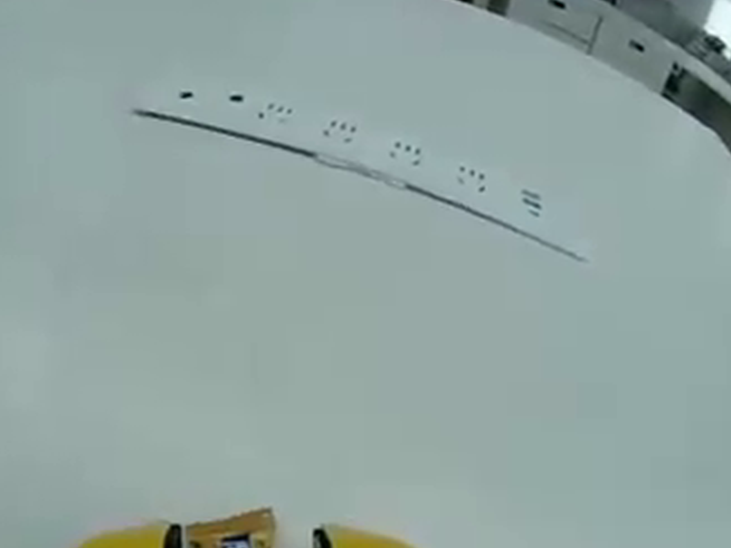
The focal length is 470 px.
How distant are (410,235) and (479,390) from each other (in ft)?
0.280

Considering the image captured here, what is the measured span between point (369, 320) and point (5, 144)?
241 millimetres

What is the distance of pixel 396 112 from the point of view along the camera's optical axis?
1.054 feet

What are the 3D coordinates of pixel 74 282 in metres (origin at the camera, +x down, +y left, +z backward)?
(0.002, 0.118, -0.167)

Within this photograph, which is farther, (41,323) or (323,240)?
(323,240)

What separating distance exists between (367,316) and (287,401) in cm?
5.2

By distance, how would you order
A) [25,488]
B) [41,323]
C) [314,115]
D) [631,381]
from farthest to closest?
[314,115] > [631,381] > [41,323] > [25,488]

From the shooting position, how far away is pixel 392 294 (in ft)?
0.669

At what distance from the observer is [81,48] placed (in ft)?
1.072

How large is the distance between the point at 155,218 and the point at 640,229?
325 mm

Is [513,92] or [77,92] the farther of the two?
[513,92]

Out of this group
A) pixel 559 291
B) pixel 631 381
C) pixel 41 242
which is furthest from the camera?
pixel 559 291

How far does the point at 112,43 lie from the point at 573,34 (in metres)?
1.911

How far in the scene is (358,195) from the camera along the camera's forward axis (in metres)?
0.246

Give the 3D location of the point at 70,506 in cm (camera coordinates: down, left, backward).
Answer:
(7.2, 8.8, -11.1)

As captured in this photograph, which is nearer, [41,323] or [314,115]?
[41,323]

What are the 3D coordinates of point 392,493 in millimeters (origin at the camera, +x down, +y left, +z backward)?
(71, -12, -145)

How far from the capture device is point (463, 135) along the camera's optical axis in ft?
1.060

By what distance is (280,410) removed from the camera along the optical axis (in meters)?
0.155

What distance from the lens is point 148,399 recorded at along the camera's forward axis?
0.144 meters

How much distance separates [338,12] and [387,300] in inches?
16.56

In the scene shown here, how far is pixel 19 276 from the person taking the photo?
16.1 centimetres

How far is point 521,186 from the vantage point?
29.6cm
